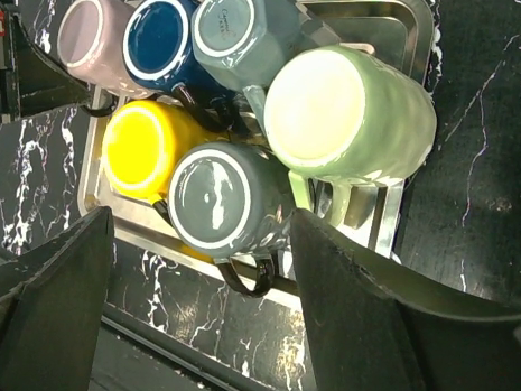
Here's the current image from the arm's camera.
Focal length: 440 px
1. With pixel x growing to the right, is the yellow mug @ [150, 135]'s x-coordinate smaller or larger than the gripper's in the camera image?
Smaller
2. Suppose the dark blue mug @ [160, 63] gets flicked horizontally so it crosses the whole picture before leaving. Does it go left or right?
Right
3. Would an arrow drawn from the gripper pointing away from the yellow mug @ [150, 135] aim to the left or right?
Right
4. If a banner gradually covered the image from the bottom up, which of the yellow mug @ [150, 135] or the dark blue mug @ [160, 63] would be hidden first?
The yellow mug
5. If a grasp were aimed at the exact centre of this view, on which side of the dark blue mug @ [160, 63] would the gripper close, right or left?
Right
